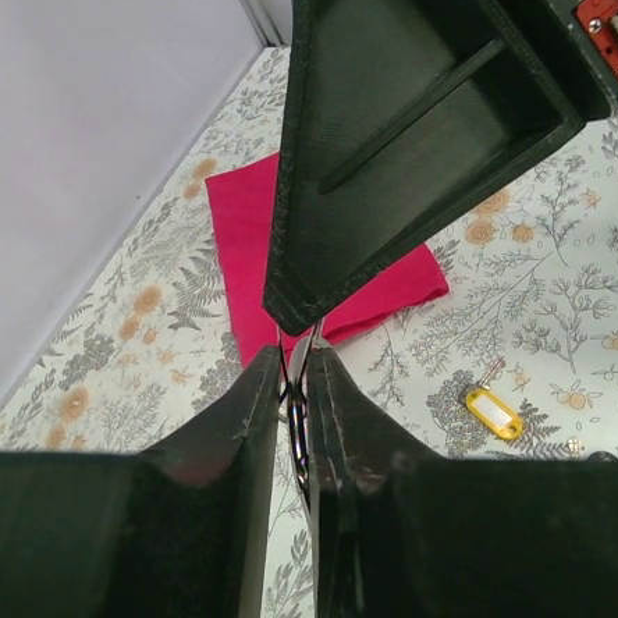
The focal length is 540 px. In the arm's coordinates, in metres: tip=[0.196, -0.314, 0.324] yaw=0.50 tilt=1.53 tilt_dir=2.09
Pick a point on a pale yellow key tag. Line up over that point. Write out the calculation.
Pale yellow key tag: at (493, 412)
Where the gripper would land: (465, 563)
Error right in the picture ≈ 0.042 m
Error up in the picture ≈ 0.104 m
Picture right, in the arm's axes = (cos(yaw), sin(yaw)) = (cos(0.50), sin(0.50)) = (0.878, 0.479)
Picture up, in the arm's axes = (-sin(yaw), cos(yaw)) = (-0.479, 0.878)
Move = error right × picture right + error up × picture up = 0.042 × (0.878, 0.479) + 0.104 × (-0.479, 0.878) = (-0.013, 0.111) m
Goal = tip + move = (0.196, -0.314) + (-0.013, 0.111) = (0.183, -0.203) m
Distance to move = √((-0.013)² + 0.111²) = 0.112 m
Lined up before moving (within 0.02 m)? 0.112 ≥ 0.02, so no
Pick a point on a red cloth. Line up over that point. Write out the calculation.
Red cloth: at (393, 288)
Where the gripper would land: (465, 563)
Error right in the picture ≈ -0.021 m
Error up in the picture ≈ 0.231 m
Picture right, in the arm's axes = (cos(yaw), sin(yaw)) = (cos(0.50), sin(0.50)) = (0.878, 0.479)
Picture up, in the arm's axes = (-sin(yaw), cos(yaw)) = (-0.479, 0.878)
Move = error right × picture right + error up × picture up = -0.021 × (0.878, 0.479) + 0.231 × (-0.479, 0.878) = (-0.129, 0.193) m
Goal = tip + move = (0.196, -0.314) + (-0.129, 0.193) = (0.067, -0.121) m
Distance to move = √((-0.129)² + 0.193²) = 0.232 m
Lined up before moving (within 0.02 m)? 0.232 ≥ 0.02, so no
